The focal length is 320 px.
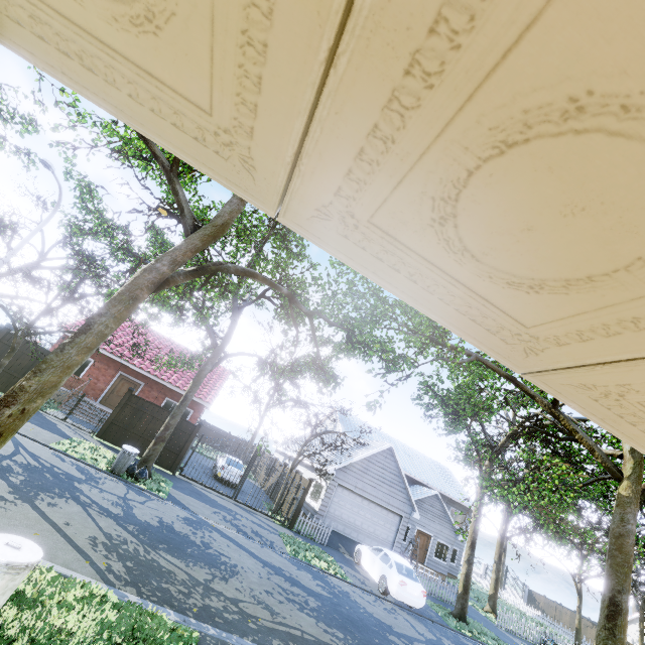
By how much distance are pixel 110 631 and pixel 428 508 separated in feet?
89.9

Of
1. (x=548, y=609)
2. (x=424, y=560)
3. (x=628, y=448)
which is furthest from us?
(x=548, y=609)

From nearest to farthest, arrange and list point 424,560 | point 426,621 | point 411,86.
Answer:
point 411,86 < point 426,621 < point 424,560

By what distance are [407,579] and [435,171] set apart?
1780 cm

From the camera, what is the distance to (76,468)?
10.6 m

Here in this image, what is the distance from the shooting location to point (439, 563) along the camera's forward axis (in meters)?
25.9

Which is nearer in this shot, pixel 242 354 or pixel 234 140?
pixel 234 140

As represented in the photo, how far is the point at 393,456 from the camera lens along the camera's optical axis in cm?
2173

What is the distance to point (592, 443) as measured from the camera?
855 centimetres

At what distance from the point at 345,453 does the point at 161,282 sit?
19.8 metres

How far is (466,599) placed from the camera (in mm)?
16031

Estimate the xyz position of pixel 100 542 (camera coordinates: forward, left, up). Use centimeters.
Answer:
(698, 481, -476)

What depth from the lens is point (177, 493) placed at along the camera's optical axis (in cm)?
1335

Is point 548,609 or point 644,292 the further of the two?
point 548,609

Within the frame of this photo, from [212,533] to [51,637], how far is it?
7.61m

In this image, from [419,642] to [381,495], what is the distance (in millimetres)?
10158

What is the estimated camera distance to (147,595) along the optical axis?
19.9 ft

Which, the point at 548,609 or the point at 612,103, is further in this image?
the point at 548,609

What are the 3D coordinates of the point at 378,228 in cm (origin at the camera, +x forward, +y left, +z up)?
(84, -15, 25)

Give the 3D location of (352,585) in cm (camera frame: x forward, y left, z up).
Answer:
(1331, -123, -1084)

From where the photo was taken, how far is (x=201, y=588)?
23.7ft

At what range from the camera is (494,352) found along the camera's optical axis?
43.4 inches

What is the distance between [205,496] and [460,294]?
56.2 ft
